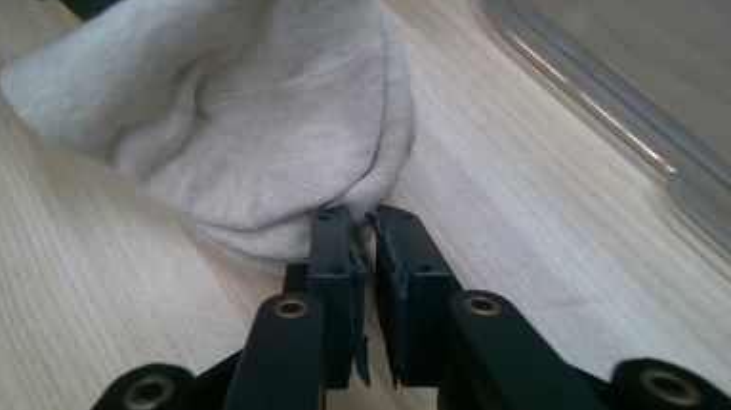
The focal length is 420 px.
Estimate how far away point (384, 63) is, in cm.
9.7
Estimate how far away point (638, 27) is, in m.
0.134
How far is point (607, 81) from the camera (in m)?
0.128
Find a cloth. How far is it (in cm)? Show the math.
Position in the image: (226, 86)
Edge pixels: (31, 126), (411, 126)
Size in pixels = 411 - 31 = 380 px
Real size ≈ 7.9 cm
Depth = focal length × real size / size in pixels = 420 × 7.9 / 380 = 8.7 cm
